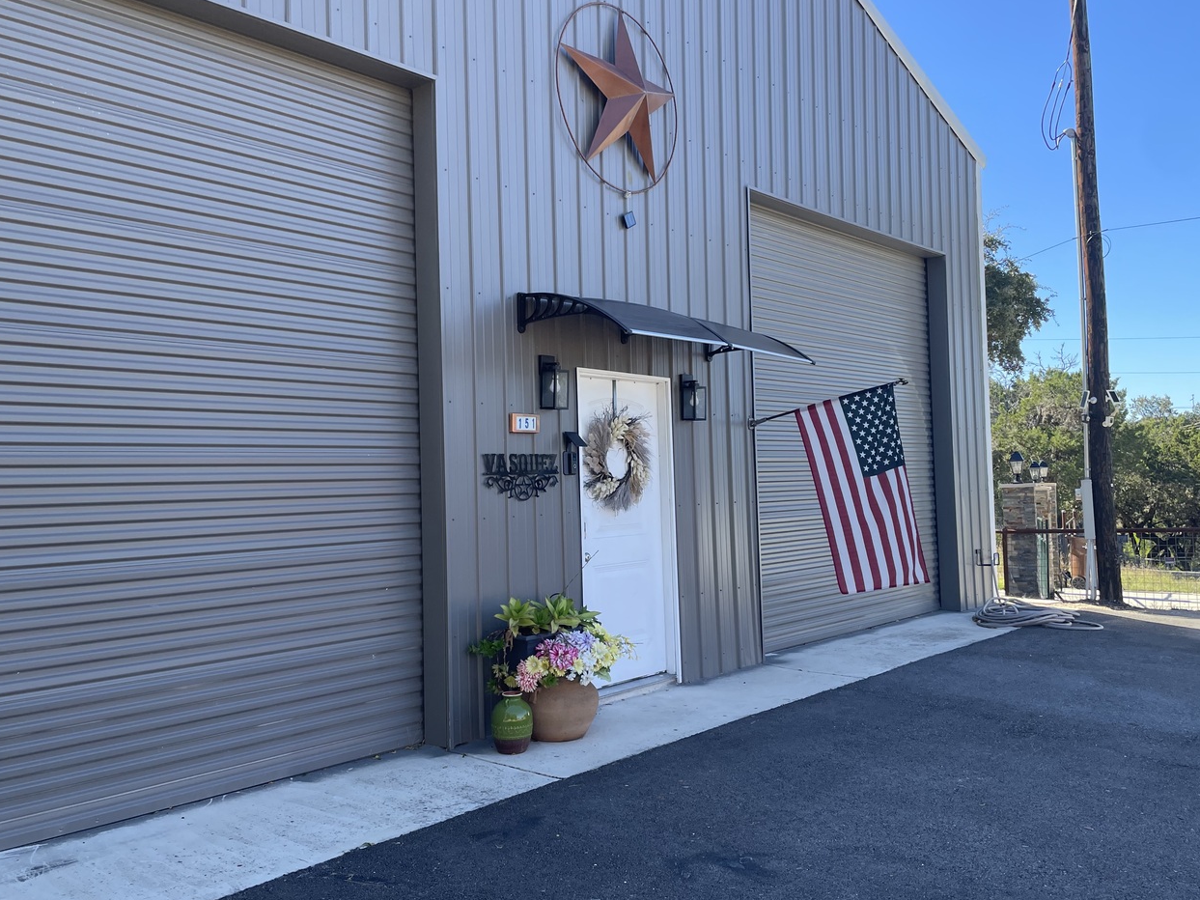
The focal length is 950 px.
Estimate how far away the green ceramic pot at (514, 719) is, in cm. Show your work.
Edge pixels: (512, 691), (512, 754)
Actual size ≈ 33.0 cm
Apparent size = 754 - 691 = 63 px
Distance = focal length * actual size / apparent size = 950 * 33.0 / 63 = 497.6 cm
